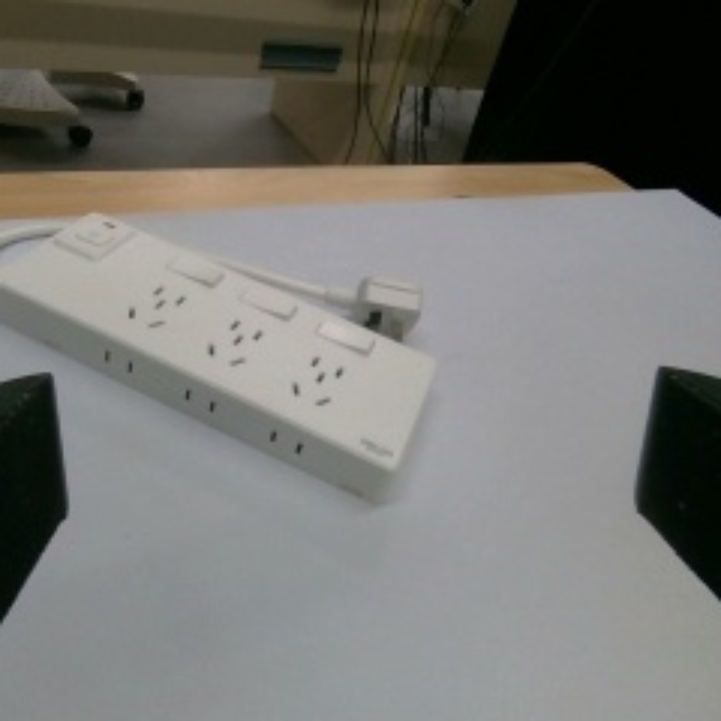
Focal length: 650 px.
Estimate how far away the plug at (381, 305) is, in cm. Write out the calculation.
Actual size ≈ 3.7 cm
Edge pixels: (355, 299), (420, 315)
Size in pixels = √((420 - 355)² + (315 - 299)²) = 67 px
Distance = focal length × actual size / size in pixels = 650 × 3.7 / 67 = 35.9 cm
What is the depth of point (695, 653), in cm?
26.7
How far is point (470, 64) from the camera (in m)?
1.73
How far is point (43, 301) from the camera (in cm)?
30.9
